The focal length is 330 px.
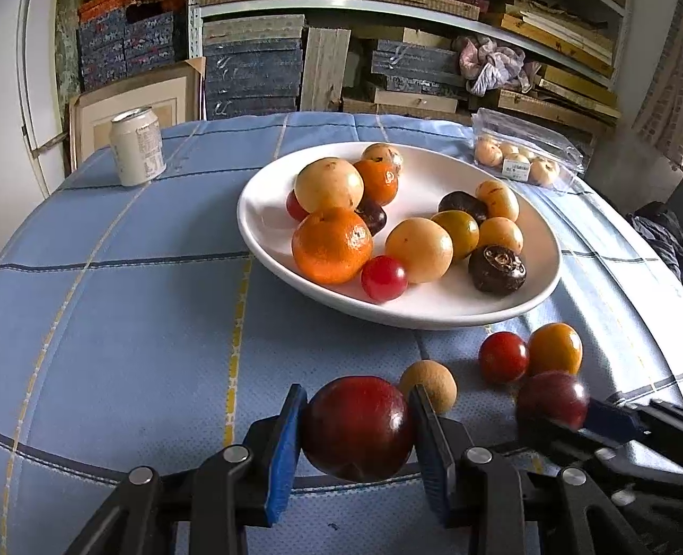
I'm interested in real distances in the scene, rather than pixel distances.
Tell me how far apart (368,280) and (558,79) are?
4.877ft

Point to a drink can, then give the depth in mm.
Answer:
(137, 146), 298 mm

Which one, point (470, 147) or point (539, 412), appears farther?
point (470, 147)

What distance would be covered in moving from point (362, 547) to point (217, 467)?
84mm

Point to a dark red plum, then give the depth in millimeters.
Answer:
(357,426), 92 millimeters

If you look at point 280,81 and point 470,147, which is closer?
point 470,147

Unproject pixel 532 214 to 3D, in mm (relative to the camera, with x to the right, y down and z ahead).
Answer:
(173, -62, 260)

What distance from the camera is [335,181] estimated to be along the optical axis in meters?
0.203

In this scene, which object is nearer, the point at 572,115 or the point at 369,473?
the point at 369,473

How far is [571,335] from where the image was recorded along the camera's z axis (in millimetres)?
152

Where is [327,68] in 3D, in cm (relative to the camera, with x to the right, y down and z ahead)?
(-6.6, -83.1, 110.3)

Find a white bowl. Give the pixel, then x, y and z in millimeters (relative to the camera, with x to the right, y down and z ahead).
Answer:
(272, 214), at (-55, -51, 252)

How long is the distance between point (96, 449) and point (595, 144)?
6.361 ft

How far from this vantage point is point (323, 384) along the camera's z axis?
0.534 ft

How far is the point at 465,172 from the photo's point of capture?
0.317 m

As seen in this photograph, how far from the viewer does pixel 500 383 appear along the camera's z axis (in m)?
0.154

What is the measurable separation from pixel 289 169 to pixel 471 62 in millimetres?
1190

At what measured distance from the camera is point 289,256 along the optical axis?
0.724 ft

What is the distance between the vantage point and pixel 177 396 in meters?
0.150

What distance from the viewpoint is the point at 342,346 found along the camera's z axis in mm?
181
